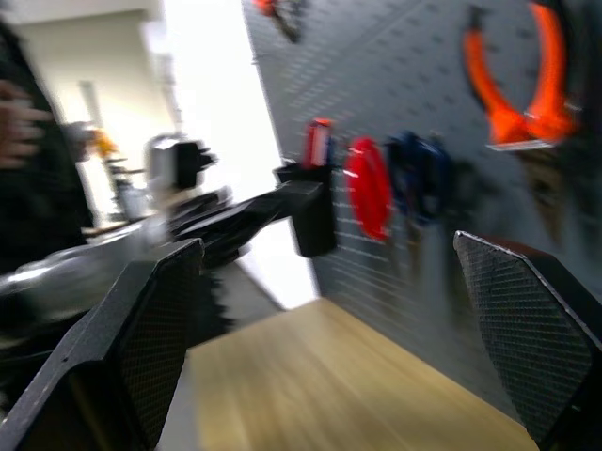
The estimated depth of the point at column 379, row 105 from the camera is 389 mm.
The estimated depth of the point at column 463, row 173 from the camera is 309 mm.
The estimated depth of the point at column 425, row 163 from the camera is 328 mm.
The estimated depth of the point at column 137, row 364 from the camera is 65 mm.
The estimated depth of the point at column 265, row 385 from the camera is 546 mm.
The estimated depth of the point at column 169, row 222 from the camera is 293 mm.
